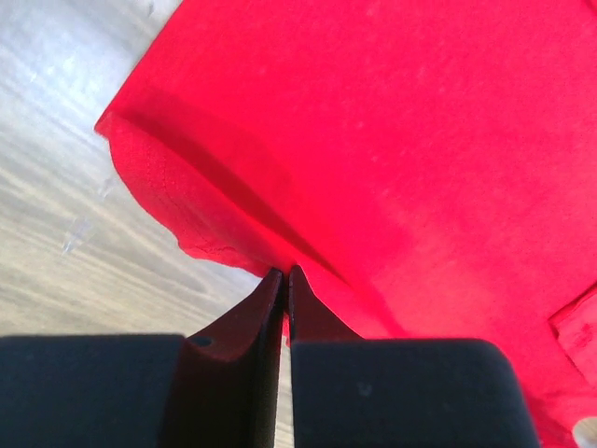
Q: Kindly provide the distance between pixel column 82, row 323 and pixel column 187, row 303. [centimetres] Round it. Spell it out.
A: six centimetres
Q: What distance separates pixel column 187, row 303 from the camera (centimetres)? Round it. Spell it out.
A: twenty-three centimetres
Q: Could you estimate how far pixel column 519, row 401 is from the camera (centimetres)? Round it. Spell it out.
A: three centimetres
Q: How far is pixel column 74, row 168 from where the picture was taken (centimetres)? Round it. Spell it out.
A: seventeen centimetres
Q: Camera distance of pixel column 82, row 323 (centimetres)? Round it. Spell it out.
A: twenty-two centimetres
